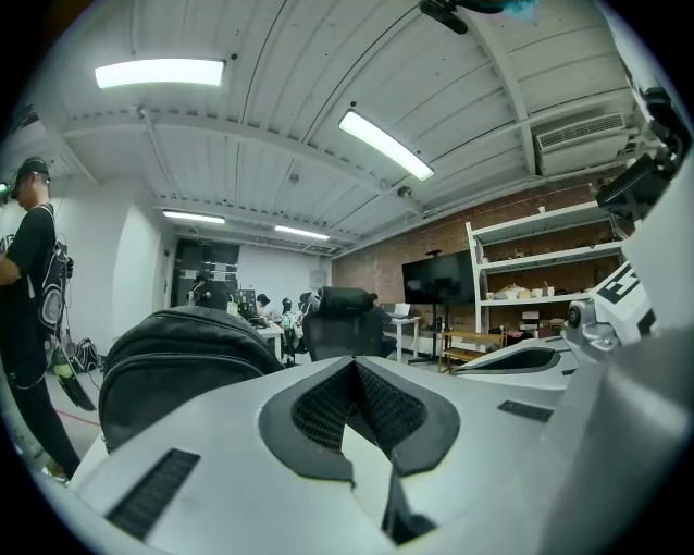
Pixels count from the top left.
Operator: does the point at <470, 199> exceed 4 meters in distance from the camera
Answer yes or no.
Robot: no
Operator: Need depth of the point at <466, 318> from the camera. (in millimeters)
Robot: 2183 millimeters
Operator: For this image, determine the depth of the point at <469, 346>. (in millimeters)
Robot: 2056 millimeters
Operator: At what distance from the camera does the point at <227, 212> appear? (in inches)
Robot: 108.9 inches
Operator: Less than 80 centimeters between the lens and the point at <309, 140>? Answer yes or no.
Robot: no
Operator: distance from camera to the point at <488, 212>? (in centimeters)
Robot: 193.7 centimeters
